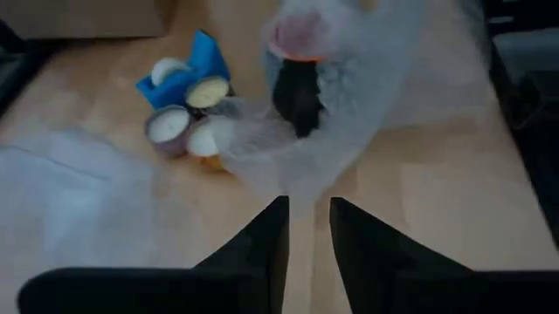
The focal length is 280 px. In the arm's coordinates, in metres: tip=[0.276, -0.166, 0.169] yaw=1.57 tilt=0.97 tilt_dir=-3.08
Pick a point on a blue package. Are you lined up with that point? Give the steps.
Blue package: at (163, 95)
Spot straight below the gripper: (311, 293)
Error right in the picture ≈ -0.173 m
Error up in the picture ≈ 0.225 m
Picture right, in the arm's axes = (cos(yaw), sin(yaw)) = (cos(1.57), sin(1.57)) = (0.001, 1.000)
Picture up, in the arm's axes = (-sin(yaw), cos(yaw)) = (-1.000, 0.001)
Move = error right × picture right + error up × picture up = -0.173 × (0.001, 1.000) + 0.225 × (-1.000, 0.001) = (-0.225, -0.173) m
Target = tip + move = (0.276, -0.166) + (-0.225, -0.173) = (0.051, -0.339) m
Distance to move = √((-0.225)² + (-0.173)²) = 0.284 m
Lined up (within 0.02 m)? 0.284 ≥ 0.02, so no
